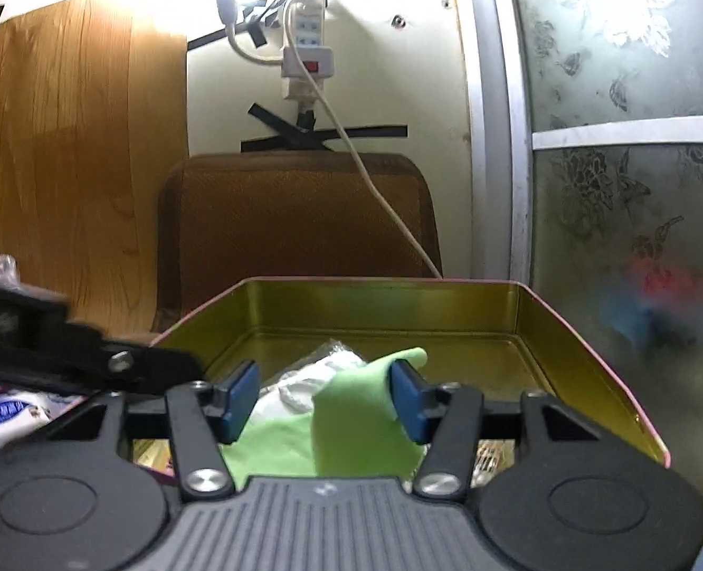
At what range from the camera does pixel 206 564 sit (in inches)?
1.52

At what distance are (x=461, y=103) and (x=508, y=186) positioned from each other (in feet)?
0.476

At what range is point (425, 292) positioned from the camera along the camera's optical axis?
1.349ft

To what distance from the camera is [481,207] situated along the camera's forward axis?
1.826ft

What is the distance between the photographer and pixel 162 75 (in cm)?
44.6

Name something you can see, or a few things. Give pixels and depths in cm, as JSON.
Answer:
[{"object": "box", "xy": [592, 374], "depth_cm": 21.9}, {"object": "tissue pack", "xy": [3, 419], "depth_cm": 21.7}]

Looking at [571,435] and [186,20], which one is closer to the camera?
[571,435]

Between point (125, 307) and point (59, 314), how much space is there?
51.0 centimetres

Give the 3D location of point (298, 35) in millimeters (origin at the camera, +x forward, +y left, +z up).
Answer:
(434, 64, 326)

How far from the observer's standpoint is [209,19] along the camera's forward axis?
44.1 cm

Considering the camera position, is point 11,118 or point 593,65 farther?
point 11,118

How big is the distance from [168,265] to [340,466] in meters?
0.446

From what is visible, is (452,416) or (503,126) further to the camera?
(503,126)

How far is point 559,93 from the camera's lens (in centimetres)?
39.9

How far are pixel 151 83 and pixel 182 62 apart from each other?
53 millimetres

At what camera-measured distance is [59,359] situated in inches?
3.10

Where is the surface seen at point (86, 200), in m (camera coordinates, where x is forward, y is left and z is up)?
(0.472, 0.386, 0.123)

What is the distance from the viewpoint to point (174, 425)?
0.233 ft
